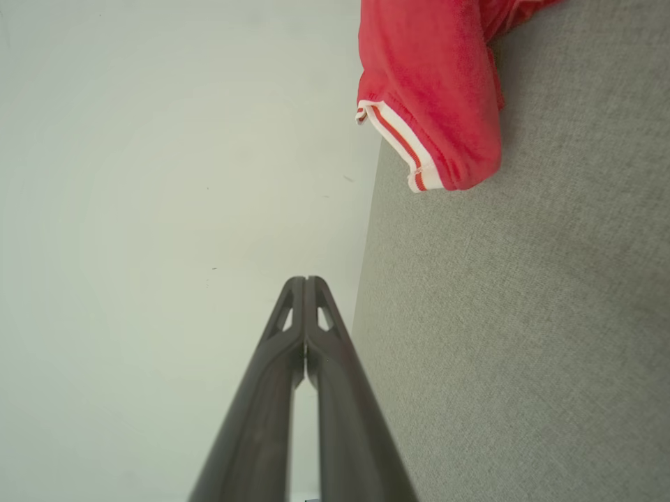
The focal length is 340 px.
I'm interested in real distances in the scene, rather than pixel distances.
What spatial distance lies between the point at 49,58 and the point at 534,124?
59.2 cm

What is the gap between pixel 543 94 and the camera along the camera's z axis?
0.152 metres

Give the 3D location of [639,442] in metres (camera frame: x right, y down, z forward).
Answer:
(0.105, 0.066, 0.118)

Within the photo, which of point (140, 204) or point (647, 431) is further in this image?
point (140, 204)

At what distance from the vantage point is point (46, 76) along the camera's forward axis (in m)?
0.441

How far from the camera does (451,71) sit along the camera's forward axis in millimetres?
149

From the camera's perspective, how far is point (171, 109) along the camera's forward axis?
0.492 metres

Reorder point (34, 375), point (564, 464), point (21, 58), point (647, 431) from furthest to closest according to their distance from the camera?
point (34, 375)
point (21, 58)
point (564, 464)
point (647, 431)

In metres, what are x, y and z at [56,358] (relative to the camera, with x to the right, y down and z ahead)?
(-0.591, 0.228, 0.681)

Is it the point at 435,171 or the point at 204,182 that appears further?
the point at 204,182

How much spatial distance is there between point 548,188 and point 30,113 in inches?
25.26

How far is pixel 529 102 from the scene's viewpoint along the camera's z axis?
16.0 centimetres

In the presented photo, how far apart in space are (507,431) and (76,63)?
62.8 centimetres

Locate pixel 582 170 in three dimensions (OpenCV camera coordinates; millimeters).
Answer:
(96, -31, 136)

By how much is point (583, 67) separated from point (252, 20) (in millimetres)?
451

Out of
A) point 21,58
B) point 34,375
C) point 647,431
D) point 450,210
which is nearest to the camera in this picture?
point 647,431

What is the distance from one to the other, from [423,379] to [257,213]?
0.412 m

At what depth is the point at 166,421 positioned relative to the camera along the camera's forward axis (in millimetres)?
798

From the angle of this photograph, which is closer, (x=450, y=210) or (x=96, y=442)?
(x=450, y=210)

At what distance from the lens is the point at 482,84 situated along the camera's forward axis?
5.84 inches

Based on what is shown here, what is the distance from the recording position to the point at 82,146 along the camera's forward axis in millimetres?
491

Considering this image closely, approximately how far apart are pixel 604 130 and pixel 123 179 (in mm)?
593

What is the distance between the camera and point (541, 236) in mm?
156
